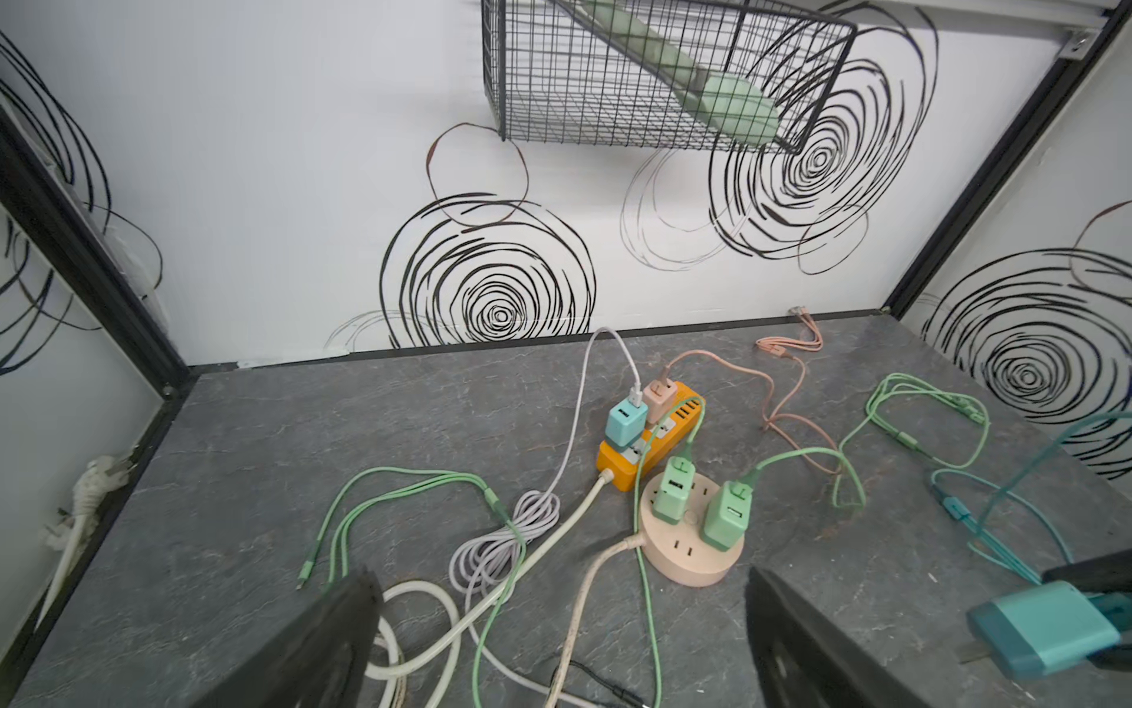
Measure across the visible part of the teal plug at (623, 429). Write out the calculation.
True span ≈ 4.7 cm
Edges: (616, 447), (633, 404)
Span in the image = √((633 − 616)² + (447 − 404)²) = 46 px
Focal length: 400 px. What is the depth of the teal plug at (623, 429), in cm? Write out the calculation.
Depth = focal length × true span / span in the image = 400 × 4.7 / 46 = 40.9 cm
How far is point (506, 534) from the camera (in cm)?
37.1
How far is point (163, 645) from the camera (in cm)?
30.6
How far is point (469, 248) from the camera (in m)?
0.54
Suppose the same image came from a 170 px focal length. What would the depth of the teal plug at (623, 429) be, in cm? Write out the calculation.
Depth = focal length × true span / span in the image = 170 × 4.7 / 46 = 17.4 cm
